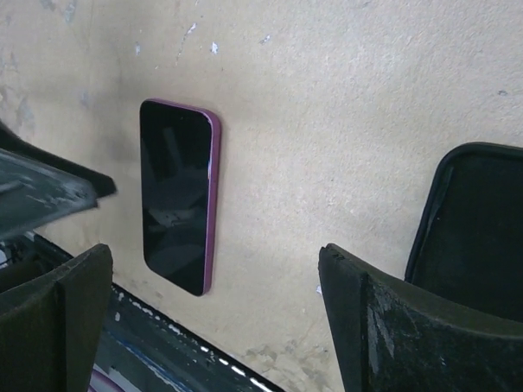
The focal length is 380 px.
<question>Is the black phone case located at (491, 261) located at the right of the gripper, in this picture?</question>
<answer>yes</answer>
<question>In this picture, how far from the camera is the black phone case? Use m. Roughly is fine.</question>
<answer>about 0.17 m</answer>
